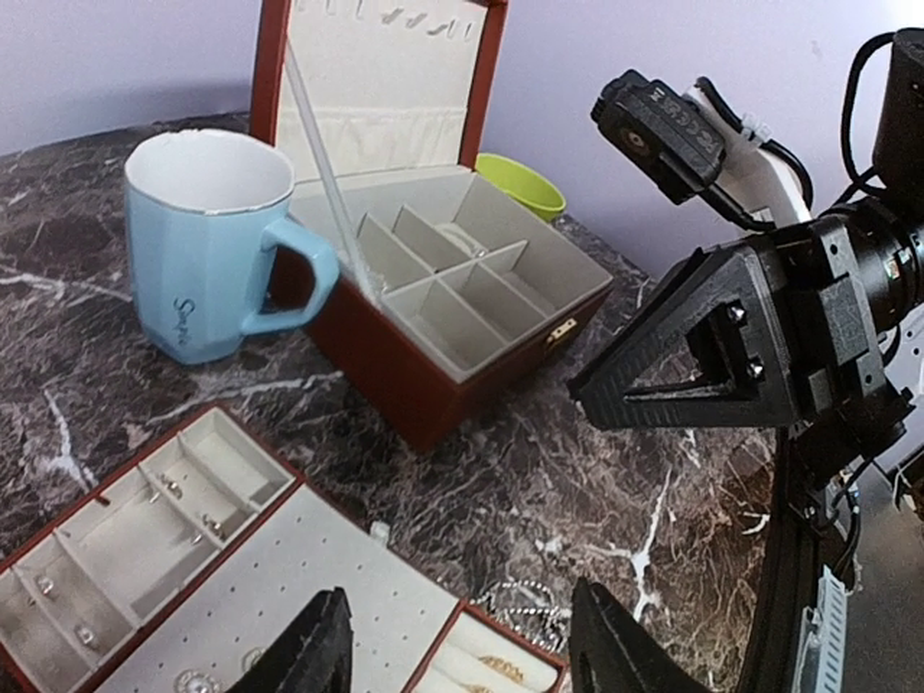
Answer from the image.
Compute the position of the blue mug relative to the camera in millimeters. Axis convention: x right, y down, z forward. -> (-129, -84, 235)
